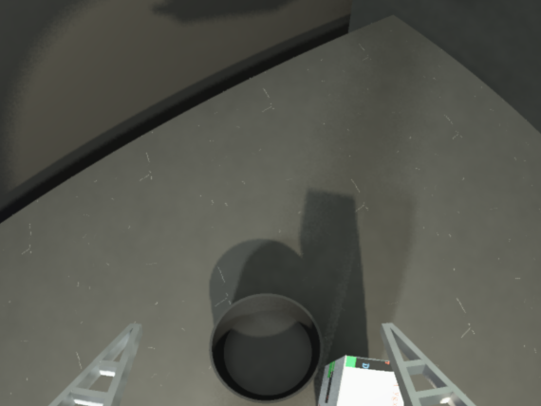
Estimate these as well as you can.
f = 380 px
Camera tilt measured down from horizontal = 62°
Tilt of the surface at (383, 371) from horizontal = 0°
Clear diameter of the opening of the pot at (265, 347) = 11.0 centimeters
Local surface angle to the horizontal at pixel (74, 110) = 90°
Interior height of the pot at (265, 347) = 5.4 centimeters
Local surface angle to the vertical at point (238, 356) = 90°
